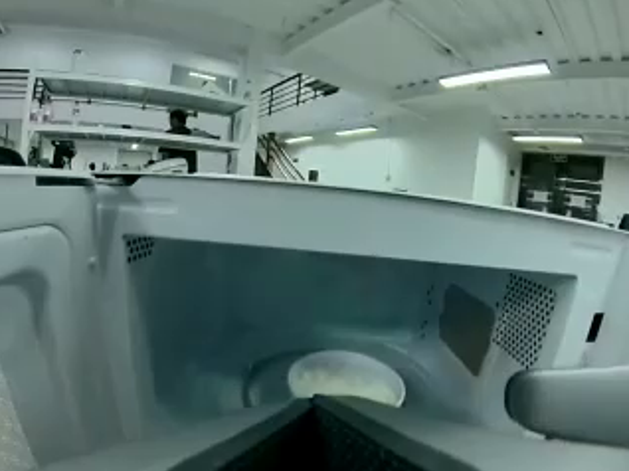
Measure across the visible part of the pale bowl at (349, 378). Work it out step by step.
Physical size ≈ 10.2 cm
Edge pixels: (289, 371), (402, 381)
Apparent size = √((402 - 289)² + (381 - 371)²) = 113 px
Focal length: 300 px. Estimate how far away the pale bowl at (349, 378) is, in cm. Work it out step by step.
Depth = focal length × physical size / apparent size = 300 × 10.2 / 113 = 27.1 cm
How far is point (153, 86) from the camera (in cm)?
219.6
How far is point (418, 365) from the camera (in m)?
0.37
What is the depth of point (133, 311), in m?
0.17
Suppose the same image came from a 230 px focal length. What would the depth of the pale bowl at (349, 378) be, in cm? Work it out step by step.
Depth = focal length × physical size / apparent size = 230 × 10.2 / 113 = 20.8 cm
